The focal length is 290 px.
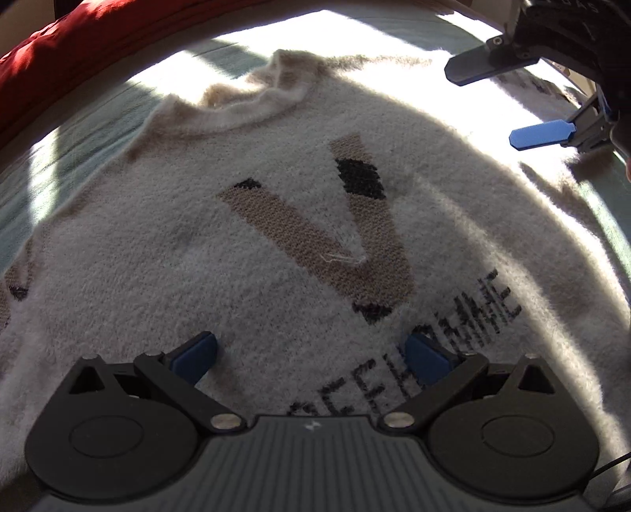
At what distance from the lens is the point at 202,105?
0.733ft

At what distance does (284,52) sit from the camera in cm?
23.4

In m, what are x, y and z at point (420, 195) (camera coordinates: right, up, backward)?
(0.072, 0.047, -0.183)

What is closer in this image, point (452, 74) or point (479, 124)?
point (452, 74)

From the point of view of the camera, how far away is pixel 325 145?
201 mm

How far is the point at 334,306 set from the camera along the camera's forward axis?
155mm

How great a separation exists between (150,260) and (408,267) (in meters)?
0.159

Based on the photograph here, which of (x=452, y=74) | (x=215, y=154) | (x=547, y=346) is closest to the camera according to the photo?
(x=452, y=74)

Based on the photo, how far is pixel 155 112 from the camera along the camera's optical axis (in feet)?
0.700

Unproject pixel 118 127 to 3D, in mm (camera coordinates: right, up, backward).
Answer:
(-218, 155, -250)

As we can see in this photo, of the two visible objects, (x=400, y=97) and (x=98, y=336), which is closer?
(x=98, y=336)

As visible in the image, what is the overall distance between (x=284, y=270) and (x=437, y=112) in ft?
0.639

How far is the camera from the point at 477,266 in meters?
0.163

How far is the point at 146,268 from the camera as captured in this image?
16.6 centimetres

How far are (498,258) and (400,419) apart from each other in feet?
0.493

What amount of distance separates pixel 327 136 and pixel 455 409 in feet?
0.651

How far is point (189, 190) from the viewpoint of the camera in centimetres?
18.9

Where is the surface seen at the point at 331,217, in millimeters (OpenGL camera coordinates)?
(11, 29, -176)

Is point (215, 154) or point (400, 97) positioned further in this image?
point (400, 97)

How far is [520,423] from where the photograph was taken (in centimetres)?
4.9

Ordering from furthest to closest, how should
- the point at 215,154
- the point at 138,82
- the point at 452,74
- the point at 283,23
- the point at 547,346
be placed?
the point at 283,23 → the point at 138,82 → the point at 215,154 → the point at 547,346 → the point at 452,74

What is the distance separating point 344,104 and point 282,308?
0.179 m

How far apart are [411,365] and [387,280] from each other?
50 millimetres
